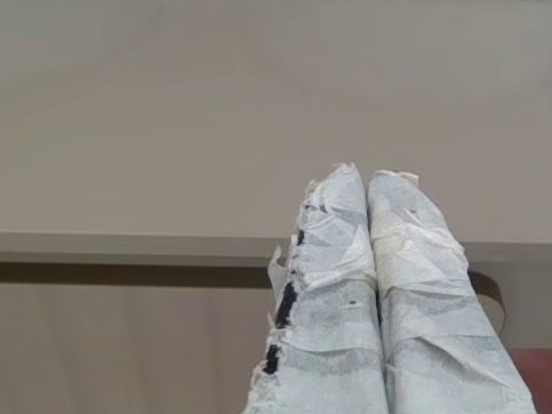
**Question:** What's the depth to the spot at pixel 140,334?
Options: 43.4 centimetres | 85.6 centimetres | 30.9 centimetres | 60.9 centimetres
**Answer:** 43.4 centimetres

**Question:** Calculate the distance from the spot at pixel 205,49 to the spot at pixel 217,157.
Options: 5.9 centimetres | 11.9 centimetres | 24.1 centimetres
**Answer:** 11.9 centimetres

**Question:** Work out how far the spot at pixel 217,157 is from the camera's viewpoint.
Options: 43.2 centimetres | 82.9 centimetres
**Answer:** 43.2 centimetres

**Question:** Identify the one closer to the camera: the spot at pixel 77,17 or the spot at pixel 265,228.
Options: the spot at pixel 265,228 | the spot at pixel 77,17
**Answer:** the spot at pixel 265,228

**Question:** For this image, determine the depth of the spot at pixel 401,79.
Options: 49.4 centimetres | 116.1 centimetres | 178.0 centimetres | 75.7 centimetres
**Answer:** 49.4 centimetres

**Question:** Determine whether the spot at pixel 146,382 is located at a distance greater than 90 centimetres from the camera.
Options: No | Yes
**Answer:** No

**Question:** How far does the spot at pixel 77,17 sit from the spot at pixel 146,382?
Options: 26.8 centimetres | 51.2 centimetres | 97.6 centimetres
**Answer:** 26.8 centimetres

